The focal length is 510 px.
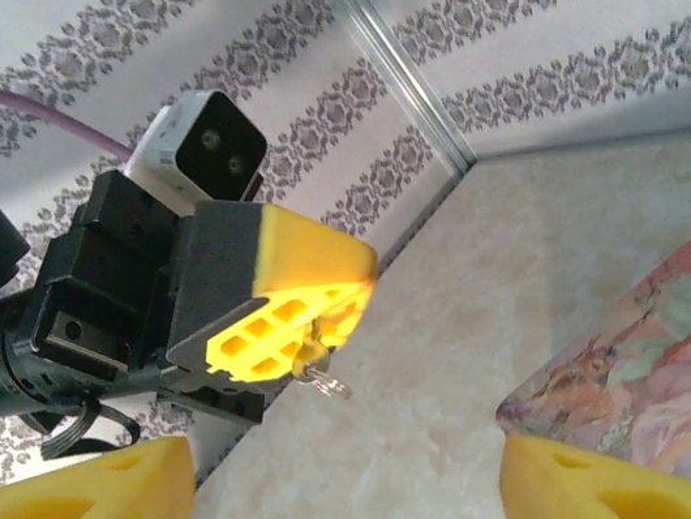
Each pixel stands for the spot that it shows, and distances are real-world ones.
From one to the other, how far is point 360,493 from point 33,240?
482 millimetres

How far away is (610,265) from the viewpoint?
0.472 metres

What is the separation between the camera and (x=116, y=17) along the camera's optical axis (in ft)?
2.095

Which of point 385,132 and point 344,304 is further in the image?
point 385,132

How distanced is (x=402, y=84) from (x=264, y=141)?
2.043ft

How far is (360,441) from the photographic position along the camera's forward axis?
0.521m

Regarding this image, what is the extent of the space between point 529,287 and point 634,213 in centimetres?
12.3

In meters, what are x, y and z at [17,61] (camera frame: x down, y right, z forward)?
(-0.230, -0.382, 0.595)

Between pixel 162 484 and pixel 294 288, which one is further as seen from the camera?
pixel 294 288

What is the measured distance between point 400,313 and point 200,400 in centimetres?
47.5

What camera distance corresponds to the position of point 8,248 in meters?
0.212

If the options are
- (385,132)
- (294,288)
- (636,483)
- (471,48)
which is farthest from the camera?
(385,132)

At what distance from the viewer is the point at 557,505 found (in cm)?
7.1

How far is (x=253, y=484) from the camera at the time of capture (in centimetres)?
58.5

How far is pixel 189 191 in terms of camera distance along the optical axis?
0.720 ft

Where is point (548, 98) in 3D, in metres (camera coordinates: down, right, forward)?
(-0.211, 0.265, 0.672)

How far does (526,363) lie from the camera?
45.4cm
